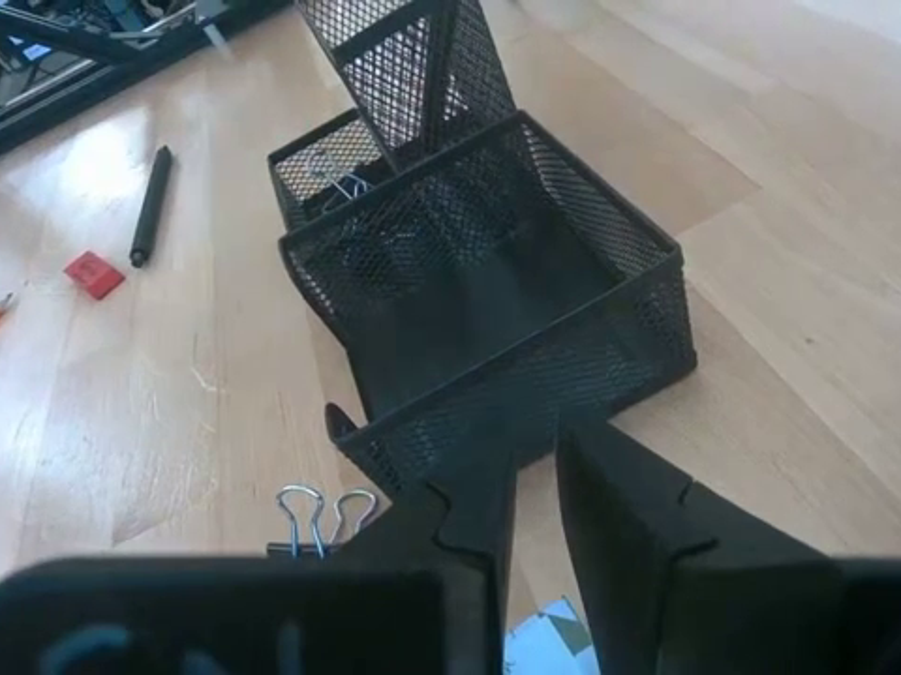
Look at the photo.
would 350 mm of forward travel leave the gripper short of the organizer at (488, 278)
no

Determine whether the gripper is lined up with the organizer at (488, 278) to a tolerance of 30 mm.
yes

